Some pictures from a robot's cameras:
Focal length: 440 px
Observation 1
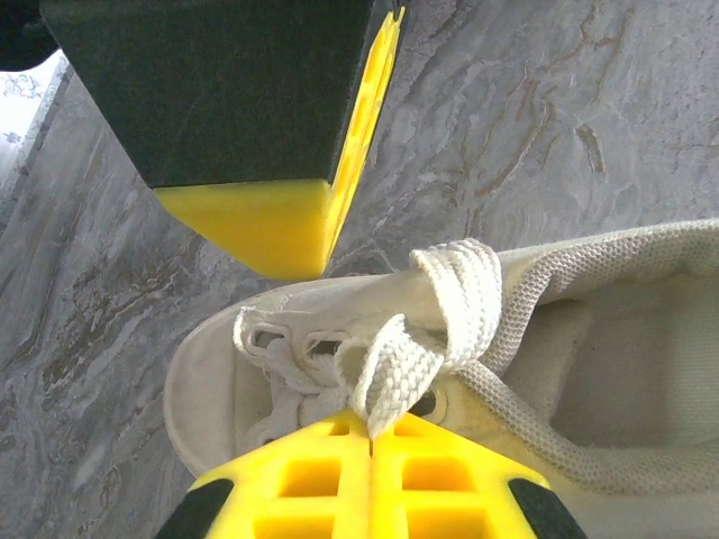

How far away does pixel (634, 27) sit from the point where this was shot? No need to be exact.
189 mm

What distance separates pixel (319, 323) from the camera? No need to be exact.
147 mm

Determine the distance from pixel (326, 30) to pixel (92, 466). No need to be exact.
297 mm

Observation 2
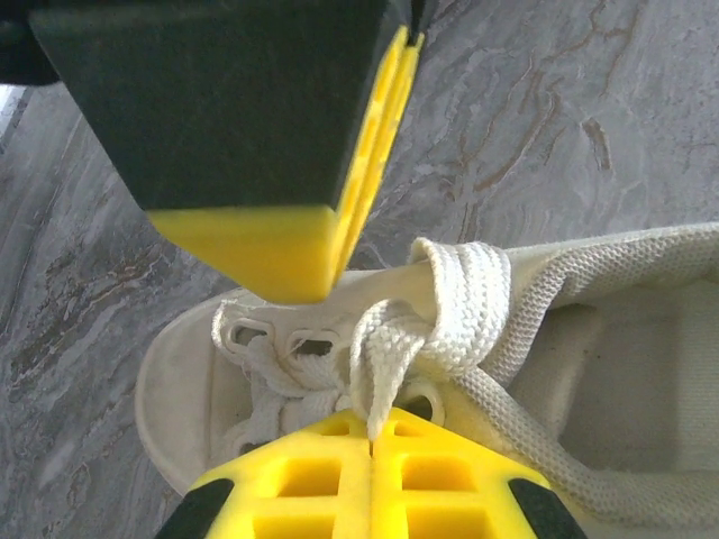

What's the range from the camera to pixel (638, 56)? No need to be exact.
176 mm

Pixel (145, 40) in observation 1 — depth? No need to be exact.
72 mm

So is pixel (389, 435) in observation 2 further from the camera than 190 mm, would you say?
no

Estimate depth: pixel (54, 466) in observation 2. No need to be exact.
251 mm

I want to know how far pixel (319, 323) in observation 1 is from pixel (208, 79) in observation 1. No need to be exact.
90 mm

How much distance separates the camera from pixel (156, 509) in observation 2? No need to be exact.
210 mm

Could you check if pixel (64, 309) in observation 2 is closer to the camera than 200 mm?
no

